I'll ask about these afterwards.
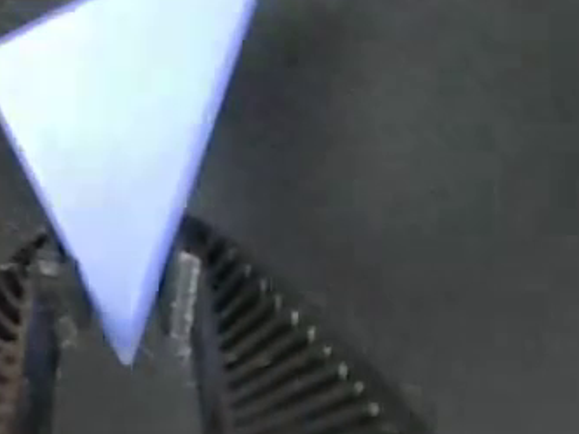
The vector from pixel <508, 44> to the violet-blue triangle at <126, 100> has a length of 10.0 cm.
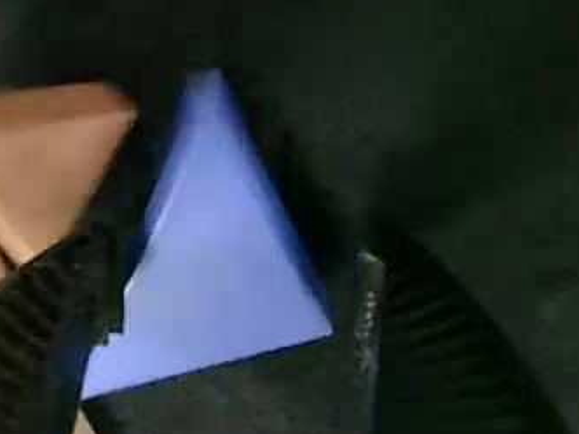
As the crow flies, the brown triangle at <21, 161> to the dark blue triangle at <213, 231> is 3.1 cm.
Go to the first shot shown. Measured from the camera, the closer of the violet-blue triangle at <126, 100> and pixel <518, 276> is the violet-blue triangle at <126, 100>.
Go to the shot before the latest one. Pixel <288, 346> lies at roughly 10.4 cm from the camera.
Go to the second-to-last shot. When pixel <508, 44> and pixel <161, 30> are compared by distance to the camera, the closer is pixel <161, 30>.
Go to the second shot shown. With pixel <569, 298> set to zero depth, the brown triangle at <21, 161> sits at -4.1 cm.
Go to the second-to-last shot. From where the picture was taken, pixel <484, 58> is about 18.3 cm away.
